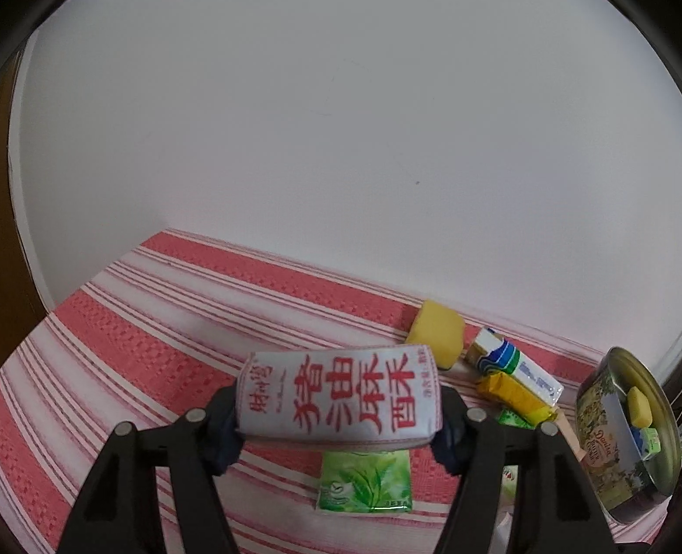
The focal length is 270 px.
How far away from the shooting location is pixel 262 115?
0.274 meters

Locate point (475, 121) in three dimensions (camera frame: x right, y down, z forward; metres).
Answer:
(0.142, -0.170, 0.230)

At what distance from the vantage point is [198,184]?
1.101 ft

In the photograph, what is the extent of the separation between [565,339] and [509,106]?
36.5 centimetres

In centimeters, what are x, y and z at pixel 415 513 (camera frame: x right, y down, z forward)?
(4.9, 15.8, 12.4)

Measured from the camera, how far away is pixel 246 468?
0.138 meters

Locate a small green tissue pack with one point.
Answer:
(365, 482)

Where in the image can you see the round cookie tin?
(623, 435)

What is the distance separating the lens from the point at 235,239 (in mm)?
371

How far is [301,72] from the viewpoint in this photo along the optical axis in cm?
23.9

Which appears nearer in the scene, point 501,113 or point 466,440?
point 466,440

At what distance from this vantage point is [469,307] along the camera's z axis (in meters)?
0.346

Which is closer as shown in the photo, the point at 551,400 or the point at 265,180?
the point at 551,400

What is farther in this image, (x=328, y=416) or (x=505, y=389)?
(x=505, y=389)

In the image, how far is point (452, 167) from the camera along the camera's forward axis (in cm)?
26.4

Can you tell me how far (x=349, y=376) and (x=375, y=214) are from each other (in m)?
0.258

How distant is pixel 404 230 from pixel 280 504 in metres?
0.298

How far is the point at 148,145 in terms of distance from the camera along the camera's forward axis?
0.312 m

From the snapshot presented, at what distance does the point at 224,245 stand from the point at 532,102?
44.2 cm
